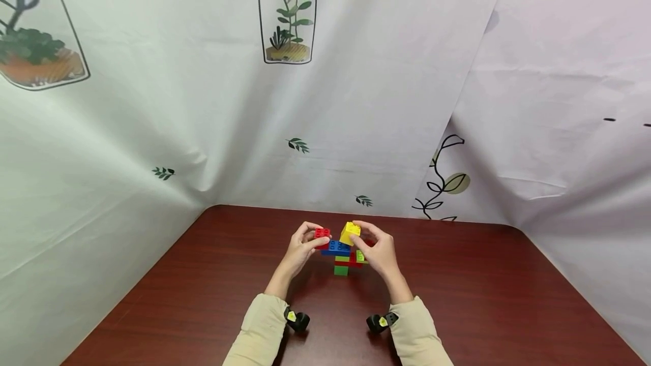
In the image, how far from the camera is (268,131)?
60.3 cm

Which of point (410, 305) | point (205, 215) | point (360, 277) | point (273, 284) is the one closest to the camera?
point (410, 305)

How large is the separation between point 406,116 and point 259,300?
1.717 feet

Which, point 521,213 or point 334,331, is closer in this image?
point 334,331

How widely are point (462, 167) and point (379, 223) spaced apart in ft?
0.984

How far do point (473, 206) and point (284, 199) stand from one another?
58.0cm

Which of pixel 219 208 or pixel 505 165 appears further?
pixel 219 208

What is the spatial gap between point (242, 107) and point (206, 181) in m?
0.272

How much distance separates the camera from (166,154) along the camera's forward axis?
1.832 ft

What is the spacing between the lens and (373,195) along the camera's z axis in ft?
2.353

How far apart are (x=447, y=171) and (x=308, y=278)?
1.586 ft

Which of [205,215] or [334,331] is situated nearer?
[334,331]

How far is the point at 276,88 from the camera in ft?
1.748

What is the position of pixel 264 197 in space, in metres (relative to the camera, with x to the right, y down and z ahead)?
(-0.208, 0.048, 0.741)

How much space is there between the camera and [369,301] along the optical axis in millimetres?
502

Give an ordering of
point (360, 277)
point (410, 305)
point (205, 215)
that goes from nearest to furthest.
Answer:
point (410, 305)
point (360, 277)
point (205, 215)

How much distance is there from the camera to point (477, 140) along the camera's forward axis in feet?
1.832

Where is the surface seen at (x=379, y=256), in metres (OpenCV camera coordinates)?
(0.092, 0.151, 0.437)

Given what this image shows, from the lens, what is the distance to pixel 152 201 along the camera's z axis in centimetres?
51.1

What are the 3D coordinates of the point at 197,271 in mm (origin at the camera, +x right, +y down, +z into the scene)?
(-309, 228, 545)

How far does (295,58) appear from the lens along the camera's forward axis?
50.0 cm

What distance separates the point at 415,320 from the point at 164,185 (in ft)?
1.994

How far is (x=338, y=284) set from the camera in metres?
0.536
